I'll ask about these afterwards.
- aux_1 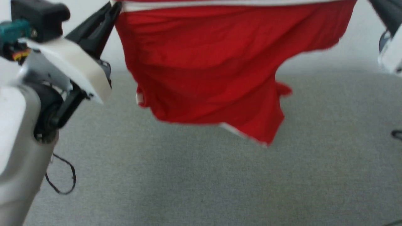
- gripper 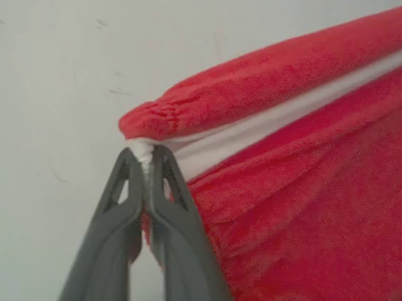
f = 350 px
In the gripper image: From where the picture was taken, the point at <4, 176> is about 46.5 centimeters away.
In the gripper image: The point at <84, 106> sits 48.7 centimeters from the camera.
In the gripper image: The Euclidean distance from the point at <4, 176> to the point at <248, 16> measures 44.2 centimeters.
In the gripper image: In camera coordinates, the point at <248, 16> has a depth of 56.9 centimeters.
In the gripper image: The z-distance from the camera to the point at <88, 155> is 51.6 centimeters.
